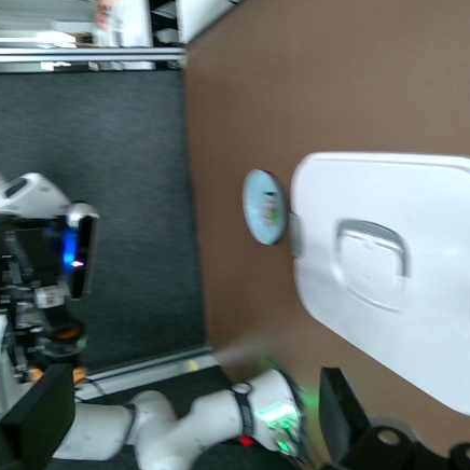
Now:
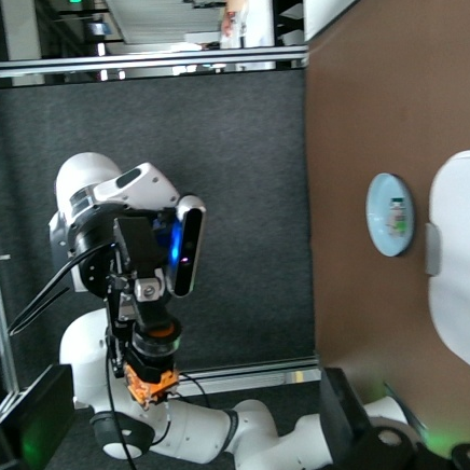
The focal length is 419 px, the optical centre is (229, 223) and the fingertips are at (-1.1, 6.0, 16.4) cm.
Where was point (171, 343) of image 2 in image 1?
[76, 343]
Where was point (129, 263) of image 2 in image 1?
[32, 273]
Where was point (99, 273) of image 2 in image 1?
out of view
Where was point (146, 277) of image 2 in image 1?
[48, 285]
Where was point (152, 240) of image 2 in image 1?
[50, 250]
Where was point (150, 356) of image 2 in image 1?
[59, 357]
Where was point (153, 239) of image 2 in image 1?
[50, 248]
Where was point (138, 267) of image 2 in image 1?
[41, 277]
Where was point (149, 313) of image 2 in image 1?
[54, 317]
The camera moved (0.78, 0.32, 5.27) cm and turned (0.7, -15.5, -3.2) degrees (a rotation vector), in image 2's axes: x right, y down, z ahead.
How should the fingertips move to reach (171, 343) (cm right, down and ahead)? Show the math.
Match in image 1: (76, 343)
Lens distortion: small, but the point shifts too little to triangulate reliably
Depth ~ 31.6 cm
Right of the camera = (x - centre x) * depth / focal length = (171 - 229) * 31.6 / 419 = -4.4 cm
Down from the camera = (y - centre y) * depth / focal length = (343 - 223) * 31.6 / 419 = 9.1 cm
Offset = (right, down, depth) - fingertips = (-4.4, 9.1, 31.6) - (-1.1, 6.0, 16.4) = (-3.3, 3.1, 15.2) cm
Would the fingertips close on that exact spot? no
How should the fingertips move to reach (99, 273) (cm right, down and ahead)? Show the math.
Match in image 1: out of view, so can't triangulate
Depth ~ 39.1 cm
Right of the camera = (x - centre x) * depth / focal length = (99 - 229) * 39.1 / 419 = -12.1 cm
Down from the camera = (y - centre y) * depth / focal length = (273 - 223) * 39.1 / 419 = 4.7 cm
Offset = (right, down, depth) - fingertips = (-12.1, 4.7, 39.1) - (-1.1, 6.0, 16.4) = (-11.0, -1.3, 22.7) cm
Would the fingertips close on that exact spot? no
